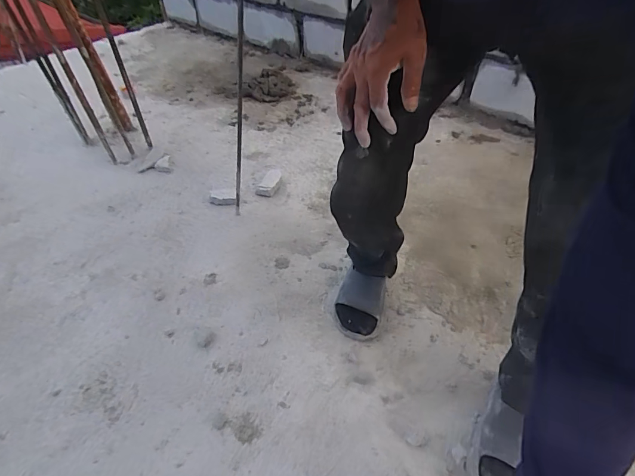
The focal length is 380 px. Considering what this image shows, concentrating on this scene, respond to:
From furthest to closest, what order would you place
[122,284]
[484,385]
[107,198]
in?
1. [107,198]
2. [122,284]
3. [484,385]

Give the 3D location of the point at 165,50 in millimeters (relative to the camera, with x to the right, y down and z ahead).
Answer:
(-819, -1008, 2020)

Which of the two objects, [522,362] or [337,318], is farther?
[337,318]

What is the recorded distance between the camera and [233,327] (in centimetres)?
81.9

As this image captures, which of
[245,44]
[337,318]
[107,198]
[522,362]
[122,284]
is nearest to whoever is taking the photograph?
[522,362]

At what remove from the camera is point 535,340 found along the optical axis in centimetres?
54.4

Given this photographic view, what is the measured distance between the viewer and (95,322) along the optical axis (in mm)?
842

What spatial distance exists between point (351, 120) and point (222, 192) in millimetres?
725

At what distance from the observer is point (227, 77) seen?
170.2 centimetres

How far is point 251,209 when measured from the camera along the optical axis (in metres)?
1.094

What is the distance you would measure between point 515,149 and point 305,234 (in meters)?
0.791

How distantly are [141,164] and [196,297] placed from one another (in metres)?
0.592

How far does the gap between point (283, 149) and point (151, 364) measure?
80.4 centimetres

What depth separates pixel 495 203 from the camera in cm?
108.6

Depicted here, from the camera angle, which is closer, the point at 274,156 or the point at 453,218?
the point at 453,218

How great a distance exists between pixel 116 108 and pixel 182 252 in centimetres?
71.9

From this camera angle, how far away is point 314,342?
79.2 cm

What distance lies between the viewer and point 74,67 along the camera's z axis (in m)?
1.231

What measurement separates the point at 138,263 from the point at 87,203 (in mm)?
384

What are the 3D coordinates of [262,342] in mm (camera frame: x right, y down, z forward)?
(-117, 220, 795)

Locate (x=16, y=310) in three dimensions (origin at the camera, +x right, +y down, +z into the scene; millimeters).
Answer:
(-684, 165, 854)

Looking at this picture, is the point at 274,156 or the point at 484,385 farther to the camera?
the point at 274,156

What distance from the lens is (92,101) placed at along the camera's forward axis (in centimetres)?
130.1
